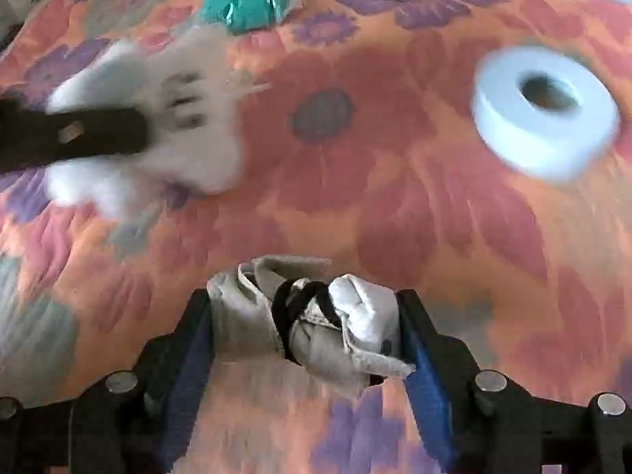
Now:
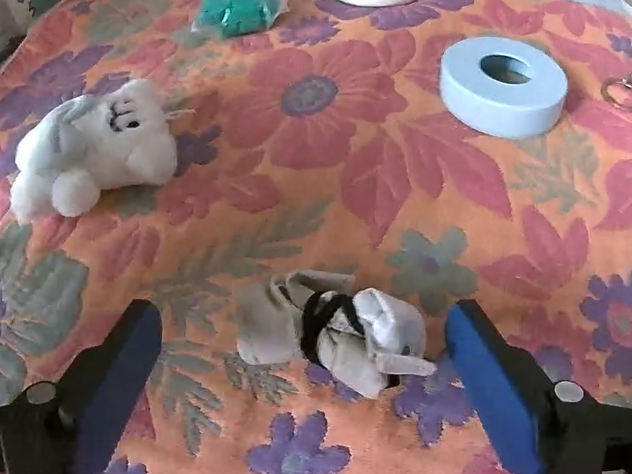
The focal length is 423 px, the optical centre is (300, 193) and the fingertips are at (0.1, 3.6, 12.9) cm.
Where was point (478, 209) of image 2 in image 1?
[511, 270]
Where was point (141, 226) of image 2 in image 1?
[134, 270]
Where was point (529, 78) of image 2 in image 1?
[571, 102]
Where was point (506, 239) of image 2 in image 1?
[539, 308]
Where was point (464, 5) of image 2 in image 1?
[497, 2]
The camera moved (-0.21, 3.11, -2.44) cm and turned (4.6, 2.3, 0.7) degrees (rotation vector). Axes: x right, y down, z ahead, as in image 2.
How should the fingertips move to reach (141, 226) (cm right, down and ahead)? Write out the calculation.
Same point in image 1: (134, 270)
Lens distortion: small
Without the rotation = (134, 270) rotated by (-4.6, -2.3, -0.7) degrees = (112, 310)
Parallax in y = 310 - 226 = 84 px
Pixels from centre = 310 - 193 = 117 px
Depth = (focal length * move down - pixels from centre * move ahead) / parallax = (423 * 3.11 - 117 * (-2.44)) / 84 = (1315.53 - (-285.48)) / 84 = 1601.01 / 84 = 19.1 cm
Right of the camera ≈ -7.5 cm
Down from the camera ≈ 1.6 cm
From the fingertips = (right, down, depth) - fingertips = (-7.5, 1.6, 19.1) - (0.1, 3.6, 12.9) = (-7.6, -2.0, 6.2) cm
Between the fingers? no
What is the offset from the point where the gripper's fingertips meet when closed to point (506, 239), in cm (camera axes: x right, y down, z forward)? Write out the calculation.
Same point in image 1: (539, 308)
Lens distortion: too large to triangulate
Depth by eye ≈ 14.9 cm
Right of the camera ≈ 8.0 cm
Down from the camera ≈ 1.8 cm
From the fingertips = (right, down, depth) - fingertips = (8.0, 1.8, 14.9) - (0.1, 3.6, 12.9) = (7.9, -1.8, 2.0) cm
Between the fingers? no
